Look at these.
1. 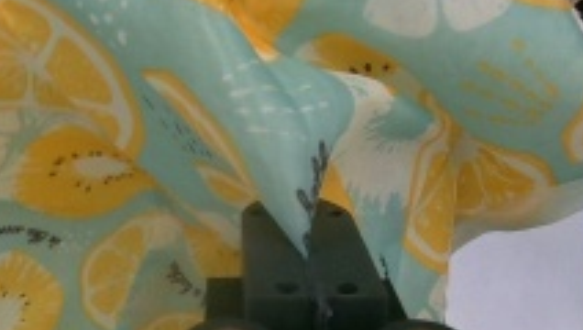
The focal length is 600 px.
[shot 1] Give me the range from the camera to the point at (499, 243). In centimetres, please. The image puts the point at (499, 243) at a depth of 38.6 cm.
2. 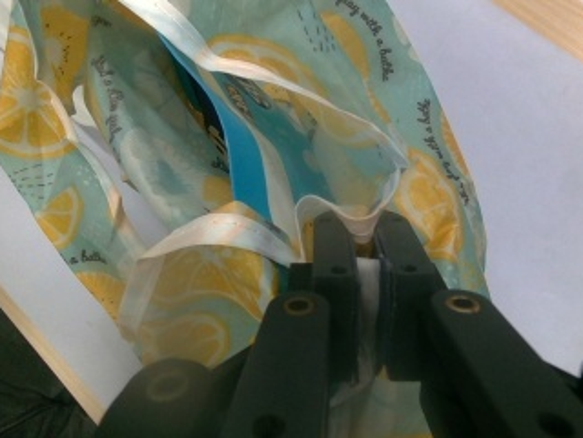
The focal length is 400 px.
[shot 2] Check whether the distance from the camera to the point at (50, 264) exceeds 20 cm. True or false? true
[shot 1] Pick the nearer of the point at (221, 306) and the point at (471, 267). Between the point at (471, 267) and the point at (221, 306), the nearer to the camera turns out to be the point at (221, 306).
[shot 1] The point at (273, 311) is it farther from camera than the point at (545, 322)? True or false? false
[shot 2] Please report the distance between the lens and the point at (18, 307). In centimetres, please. The point at (18, 307) sits 37.8 cm from the camera.
